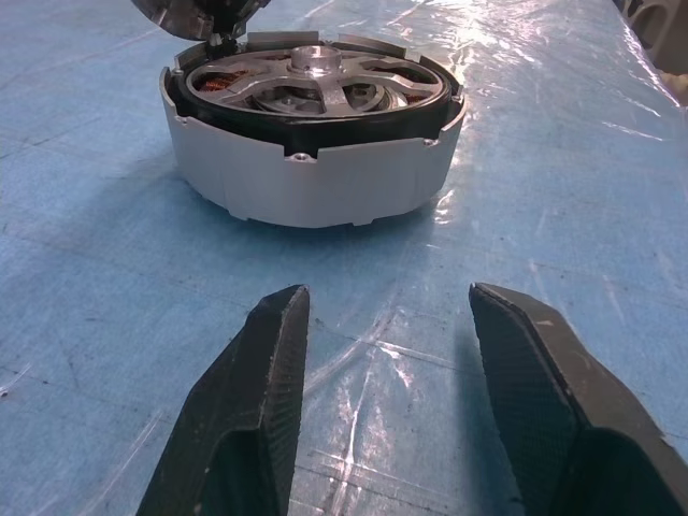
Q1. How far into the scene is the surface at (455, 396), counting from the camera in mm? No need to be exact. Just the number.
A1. 94

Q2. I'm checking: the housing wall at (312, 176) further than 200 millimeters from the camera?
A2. no

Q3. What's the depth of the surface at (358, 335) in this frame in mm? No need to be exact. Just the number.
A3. 104

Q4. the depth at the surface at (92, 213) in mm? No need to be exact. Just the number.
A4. 127

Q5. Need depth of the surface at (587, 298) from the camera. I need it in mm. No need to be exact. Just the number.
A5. 118

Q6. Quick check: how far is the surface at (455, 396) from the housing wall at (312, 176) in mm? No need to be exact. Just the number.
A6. 64

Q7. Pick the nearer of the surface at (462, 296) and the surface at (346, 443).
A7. surface at (346, 443)

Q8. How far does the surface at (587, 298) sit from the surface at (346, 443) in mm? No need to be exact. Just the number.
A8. 80

